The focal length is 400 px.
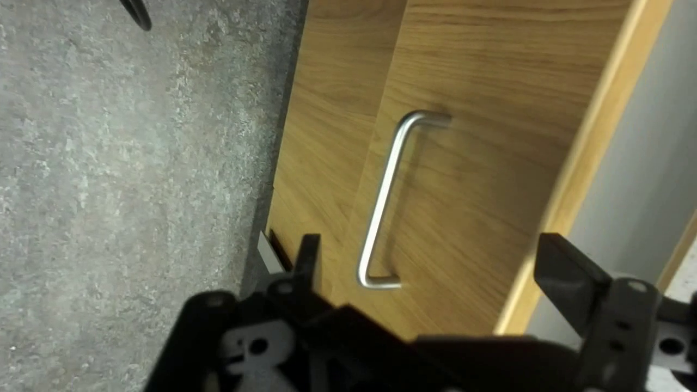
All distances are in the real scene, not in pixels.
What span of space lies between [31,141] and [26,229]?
0.588ft

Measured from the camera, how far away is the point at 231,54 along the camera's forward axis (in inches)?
33.07

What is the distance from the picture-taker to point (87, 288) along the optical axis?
0.884m

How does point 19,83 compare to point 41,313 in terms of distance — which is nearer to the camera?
point 19,83

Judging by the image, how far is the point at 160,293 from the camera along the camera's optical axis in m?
0.972

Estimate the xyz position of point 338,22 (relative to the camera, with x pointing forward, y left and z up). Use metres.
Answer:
(0.666, 0.019, 0.291)

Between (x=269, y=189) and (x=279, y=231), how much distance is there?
0.170m

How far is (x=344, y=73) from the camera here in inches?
24.99

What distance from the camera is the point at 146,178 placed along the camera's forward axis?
855 mm

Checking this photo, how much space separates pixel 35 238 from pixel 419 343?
3.128 ft

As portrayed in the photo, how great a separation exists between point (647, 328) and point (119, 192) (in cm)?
93.0

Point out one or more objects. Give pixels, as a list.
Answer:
- handle [385,190]

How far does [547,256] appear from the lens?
150 millimetres

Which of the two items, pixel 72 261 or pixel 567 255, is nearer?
pixel 567 255

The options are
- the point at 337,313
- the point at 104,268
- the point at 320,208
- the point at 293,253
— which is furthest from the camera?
the point at 104,268

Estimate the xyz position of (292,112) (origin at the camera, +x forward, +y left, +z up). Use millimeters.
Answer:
(840, 121, 176)

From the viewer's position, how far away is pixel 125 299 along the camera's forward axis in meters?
0.936

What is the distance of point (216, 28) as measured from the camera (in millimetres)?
810
